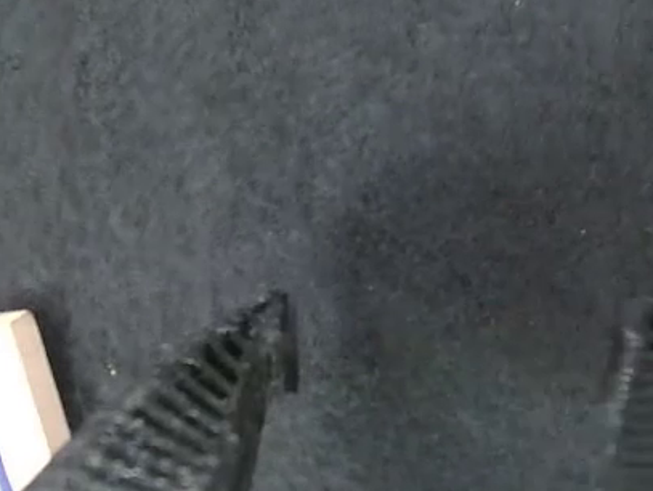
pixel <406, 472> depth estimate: 14 cm
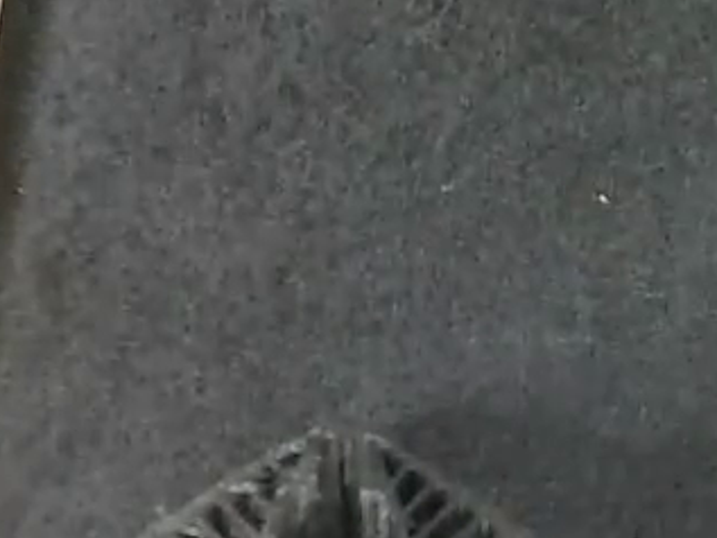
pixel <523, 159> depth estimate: 14 cm
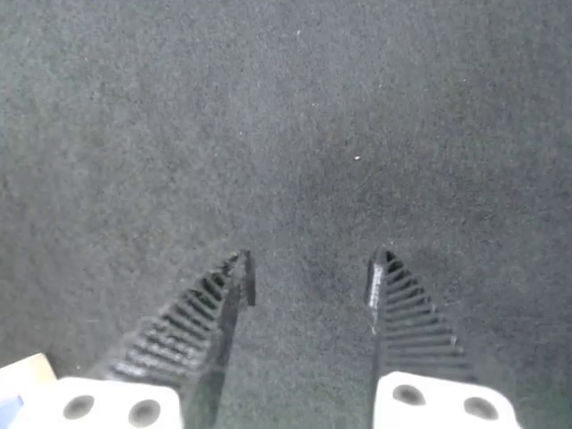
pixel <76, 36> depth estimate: 15 cm
